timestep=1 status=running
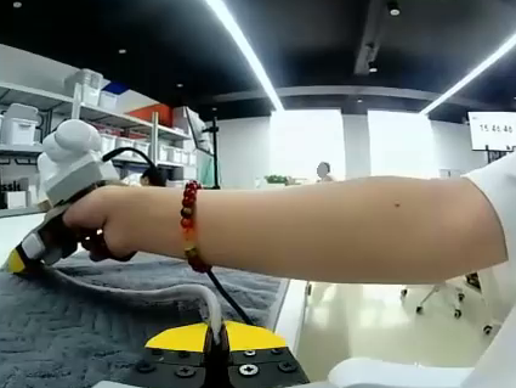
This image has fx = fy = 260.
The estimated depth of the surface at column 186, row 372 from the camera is 0.2 ft.
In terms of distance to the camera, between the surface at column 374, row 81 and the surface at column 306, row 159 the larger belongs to the surface at column 306, row 159.
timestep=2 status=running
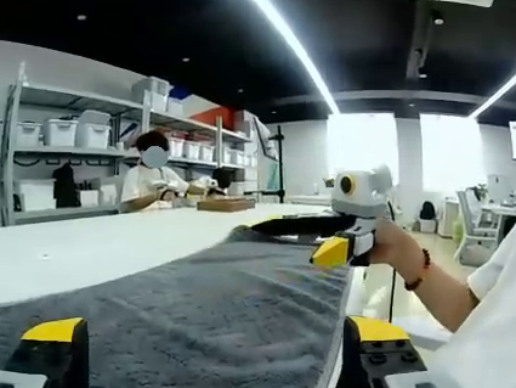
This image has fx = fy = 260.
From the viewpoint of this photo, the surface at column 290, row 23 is 8.7 ft away.
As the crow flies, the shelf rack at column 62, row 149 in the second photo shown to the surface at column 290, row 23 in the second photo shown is 9.4 ft.
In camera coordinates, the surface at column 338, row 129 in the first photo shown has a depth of 17.1 ft.
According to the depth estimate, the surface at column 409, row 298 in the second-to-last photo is 6.4 ft from the camera.
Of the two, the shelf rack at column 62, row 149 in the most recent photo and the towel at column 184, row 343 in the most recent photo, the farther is the shelf rack.
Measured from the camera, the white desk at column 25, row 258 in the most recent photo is 1.2 ft away.
